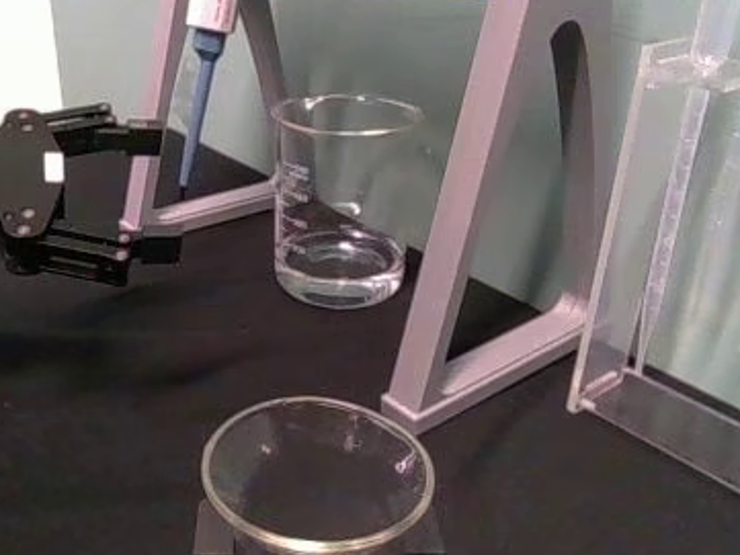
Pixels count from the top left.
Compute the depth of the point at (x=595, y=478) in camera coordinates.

Its depth is about 38.4 cm.

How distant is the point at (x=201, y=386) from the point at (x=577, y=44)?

My estimate is 25.1 cm.

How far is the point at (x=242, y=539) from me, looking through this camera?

Roughly 14.2 cm.

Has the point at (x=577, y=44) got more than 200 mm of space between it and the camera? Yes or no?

Yes.

